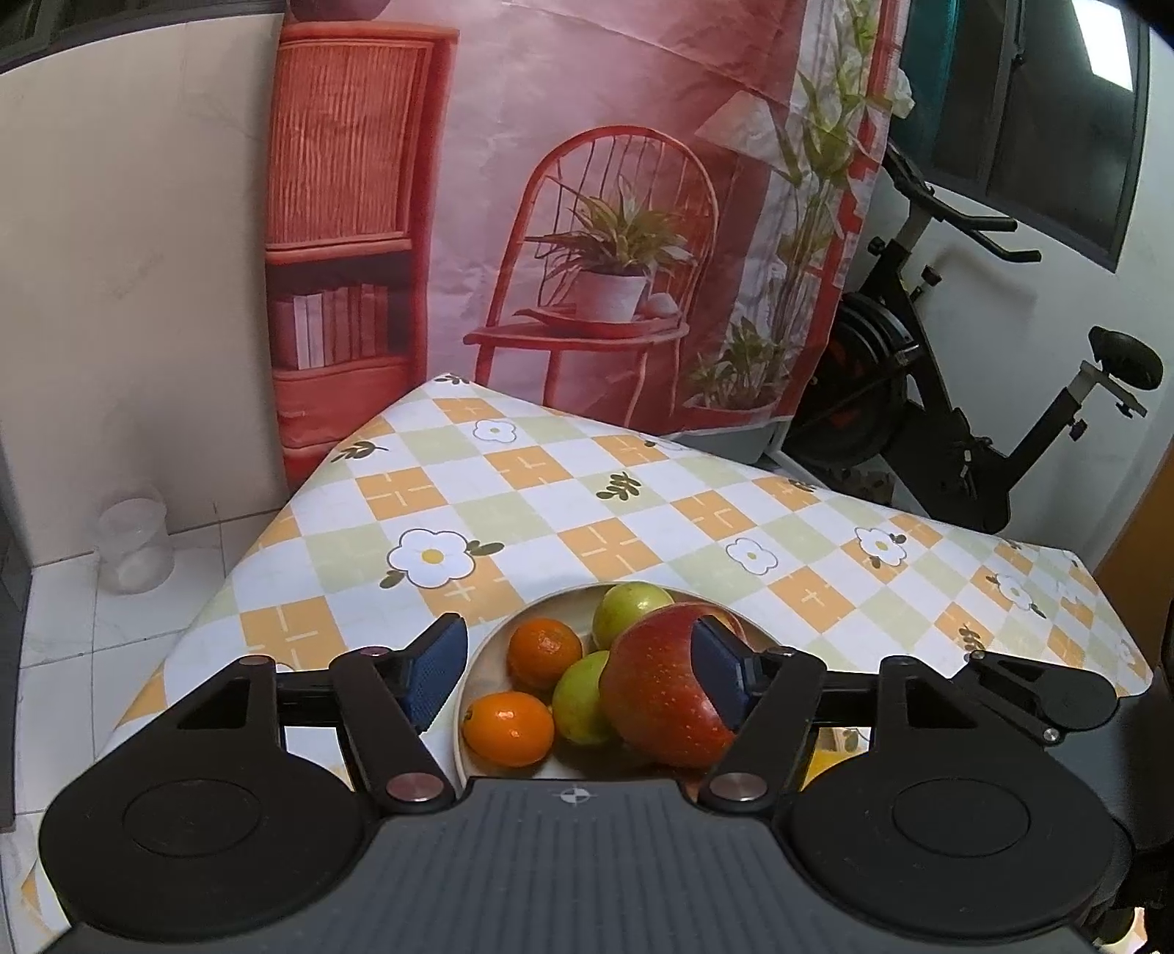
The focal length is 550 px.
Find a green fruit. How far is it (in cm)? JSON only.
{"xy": [629, 601], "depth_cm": 27.5}
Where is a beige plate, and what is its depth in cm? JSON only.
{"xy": [572, 607], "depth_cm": 29.8}
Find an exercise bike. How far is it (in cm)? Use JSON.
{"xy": [858, 412], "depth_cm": 130.5}
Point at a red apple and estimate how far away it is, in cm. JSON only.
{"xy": [654, 700], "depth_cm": 18.1}
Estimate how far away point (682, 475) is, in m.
0.48
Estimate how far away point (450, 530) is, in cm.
36.3
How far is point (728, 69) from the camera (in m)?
0.67
